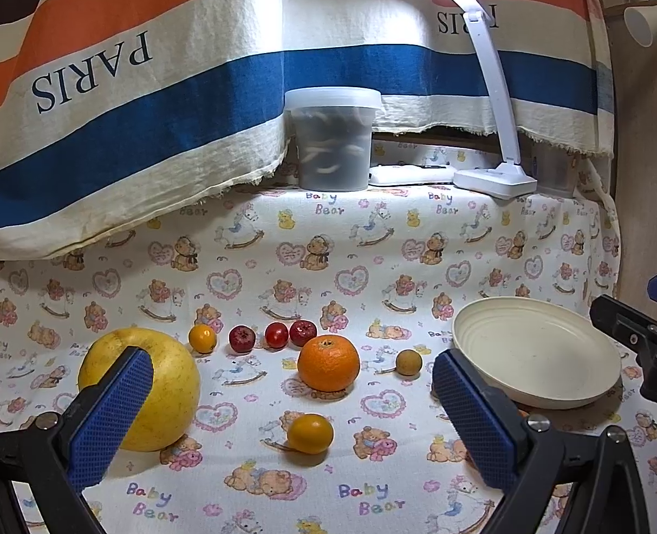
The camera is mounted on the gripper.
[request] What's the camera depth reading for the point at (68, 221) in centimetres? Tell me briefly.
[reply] 22.9 centimeters from the camera.
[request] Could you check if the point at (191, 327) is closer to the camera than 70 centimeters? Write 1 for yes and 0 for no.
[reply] 1
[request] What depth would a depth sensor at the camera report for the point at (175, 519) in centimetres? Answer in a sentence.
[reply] It's roughly 13.6 centimeters from the lens.
